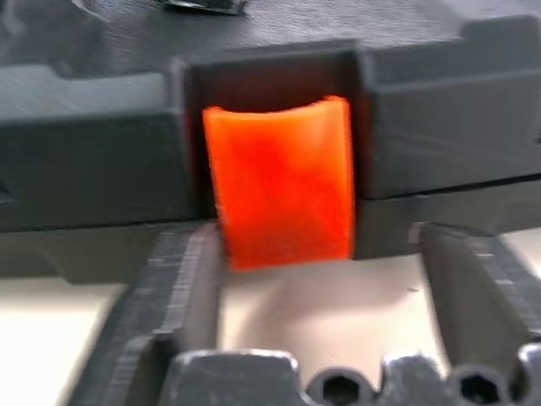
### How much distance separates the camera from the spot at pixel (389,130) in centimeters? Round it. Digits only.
9

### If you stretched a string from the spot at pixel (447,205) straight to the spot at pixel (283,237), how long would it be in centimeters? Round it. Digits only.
4

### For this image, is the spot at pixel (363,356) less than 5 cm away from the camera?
Nope

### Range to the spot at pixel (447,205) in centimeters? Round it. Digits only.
11

